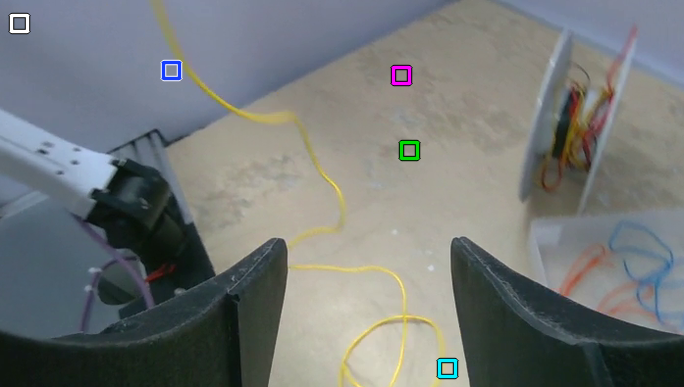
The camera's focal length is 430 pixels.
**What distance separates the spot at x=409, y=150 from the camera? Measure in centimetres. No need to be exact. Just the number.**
64

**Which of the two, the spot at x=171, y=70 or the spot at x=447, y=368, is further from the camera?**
spot at x=171, y=70

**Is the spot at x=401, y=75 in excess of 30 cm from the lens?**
yes

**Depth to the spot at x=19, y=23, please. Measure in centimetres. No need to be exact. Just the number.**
62

